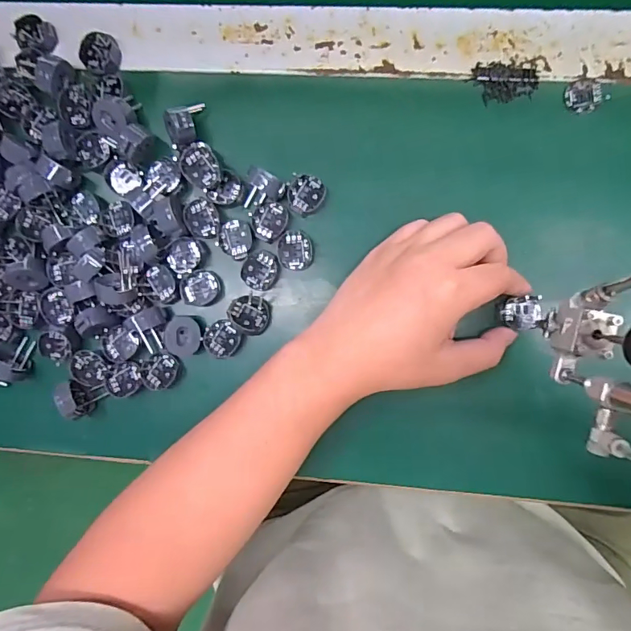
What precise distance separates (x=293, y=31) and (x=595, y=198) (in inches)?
9.75

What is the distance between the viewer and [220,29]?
0.339m

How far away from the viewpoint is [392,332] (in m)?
0.277

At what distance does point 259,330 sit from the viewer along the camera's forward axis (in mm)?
332

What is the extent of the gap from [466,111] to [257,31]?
0.163 metres

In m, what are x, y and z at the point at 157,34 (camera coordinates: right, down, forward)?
(-0.118, -0.211, 0.344)

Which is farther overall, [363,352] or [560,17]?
[560,17]

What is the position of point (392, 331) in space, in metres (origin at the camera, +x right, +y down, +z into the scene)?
(0.046, 0.009, 0.277)

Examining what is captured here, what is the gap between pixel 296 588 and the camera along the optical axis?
1.001ft

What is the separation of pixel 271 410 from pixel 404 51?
0.268 metres

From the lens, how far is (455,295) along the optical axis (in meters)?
0.268

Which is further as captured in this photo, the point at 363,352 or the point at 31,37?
the point at 31,37

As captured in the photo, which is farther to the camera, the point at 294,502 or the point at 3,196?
the point at 294,502

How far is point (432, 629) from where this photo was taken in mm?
276

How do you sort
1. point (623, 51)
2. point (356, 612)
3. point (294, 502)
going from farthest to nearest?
point (294, 502)
point (623, 51)
point (356, 612)

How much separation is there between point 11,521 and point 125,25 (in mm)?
1668

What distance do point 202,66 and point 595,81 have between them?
281 millimetres

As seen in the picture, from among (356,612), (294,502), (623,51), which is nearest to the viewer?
(356,612)

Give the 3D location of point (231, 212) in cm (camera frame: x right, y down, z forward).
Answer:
(-6.1, -7.5, 33.5)

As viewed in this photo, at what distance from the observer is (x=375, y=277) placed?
0.978 ft

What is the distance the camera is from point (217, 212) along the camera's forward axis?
33.3 cm

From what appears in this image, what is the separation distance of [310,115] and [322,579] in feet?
1.069

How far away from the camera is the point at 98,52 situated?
33.7 cm
